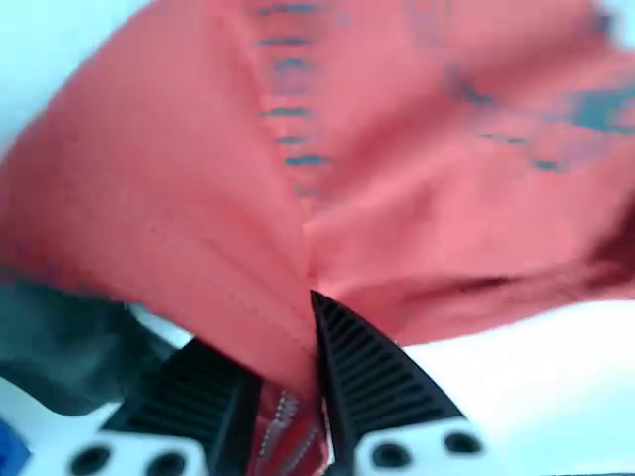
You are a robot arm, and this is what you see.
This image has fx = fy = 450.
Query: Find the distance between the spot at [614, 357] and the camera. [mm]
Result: About 213 mm.
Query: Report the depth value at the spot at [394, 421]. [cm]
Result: About 8.3 cm.
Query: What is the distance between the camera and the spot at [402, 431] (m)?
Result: About 0.078 m.
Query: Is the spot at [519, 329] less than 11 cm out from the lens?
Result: No.
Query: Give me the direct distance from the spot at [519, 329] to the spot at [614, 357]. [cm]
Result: About 5.7 cm.
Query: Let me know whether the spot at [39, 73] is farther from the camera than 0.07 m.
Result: Yes.
